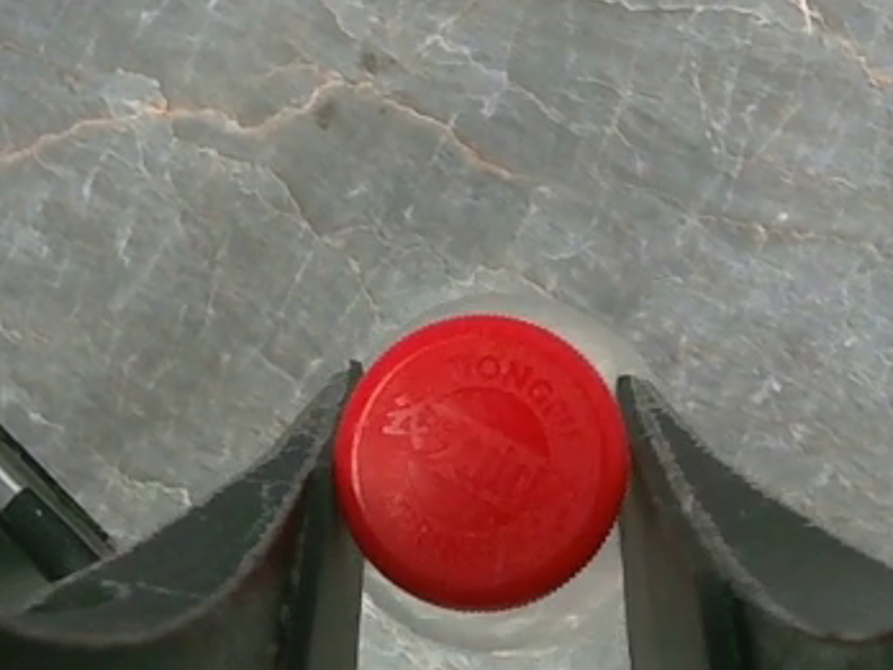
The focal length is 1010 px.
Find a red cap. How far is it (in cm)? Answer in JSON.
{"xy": [483, 445], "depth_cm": 11.4}
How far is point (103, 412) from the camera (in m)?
0.35
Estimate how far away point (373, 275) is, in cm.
34.9
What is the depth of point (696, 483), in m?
0.10
